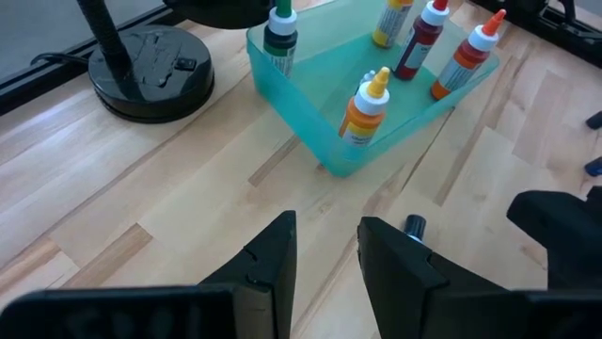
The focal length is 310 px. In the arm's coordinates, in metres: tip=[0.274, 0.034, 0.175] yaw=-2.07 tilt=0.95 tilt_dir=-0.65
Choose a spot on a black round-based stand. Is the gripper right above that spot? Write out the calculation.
Black round-based stand: pixel (153, 88)
Where the gripper would land: (272, 309)
Gap right in the picture ≈ -0.138 m
Gap up in the picture ≈ 0.199 m
Picture right, in the arm's axes = (cos(yaw), sin(yaw)) = (cos(-2.07), sin(-2.07)) = (-0.479, -0.878)
Picture up, in the arm's axes = (-sin(yaw), cos(yaw)) = (0.878, -0.479)
Move = gap right × picture right + gap up × picture up = -0.138 × (-0.479, -0.878) + 0.199 × (0.878, -0.479) = (0.241, 0.026) m
Goal = tip + move = (0.274, 0.034) + (0.241, 0.026) = (0.515, 0.060) m
Distance to move = √(0.241² + 0.026²) = 0.242 m
Lined up (within 0.02 m)? 0.242 ≥ 0.02, so no
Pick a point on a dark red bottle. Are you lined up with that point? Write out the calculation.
Dark red bottle: pixel (427, 27)
Where the gripper would land: (272, 309)
Gap right in the picture ≈ 0.150 m
Gap up in the picture ≈ 0.288 m
Picture right, in the arm's axes = (cos(yaw), sin(yaw)) = (cos(-2.07), sin(-2.07)) = (-0.479, -0.878)
Picture up, in the arm's axes = (-sin(yaw), cos(yaw)) = (0.878, -0.479)
Move = gap right × picture right + gap up × picture up = 0.150 × (-0.479, -0.878) + 0.288 × (0.878, -0.479) = (0.181, -0.270) m
Goal = tip + move = (0.274, 0.034) + (0.181, -0.270) = (0.455, -0.236) m
Distance to move = √(0.181² + (-0.270)²) = 0.325 m
Lined up (within 0.02 m)? 0.325 ≥ 0.02, so no
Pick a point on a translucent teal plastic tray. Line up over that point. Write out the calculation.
Translucent teal plastic tray: pixel (337, 55)
Where the gripper would land: (272, 309)
Gap right in the picture ≈ 0.067 m
Gap up in the picture ≈ 0.321 m
Picture right, in the arm's axes = (cos(yaw), sin(yaw)) = (cos(-2.07), sin(-2.07)) = (-0.479, -0.878)
Picture up, in the arm's axes = (-sin(yaw), cos(yaw)) = (0.878, -0.479)
Move = gap right × picture right + gap up × picture up = 0.067 × (-0.479, -0.878) + 0.321 × (0.878, -0.479) = (0.250, -0.213) m
Goal = tip + move = (0.274, 0.034) + (0.250, -0.213) = (0.524, -0.179) m
Distance to move = √(0.250² + (-0.213)²) = 0.328 m
Lined up to begin with (within 0.02 m)? 0.328 ≥ 0.02, so no
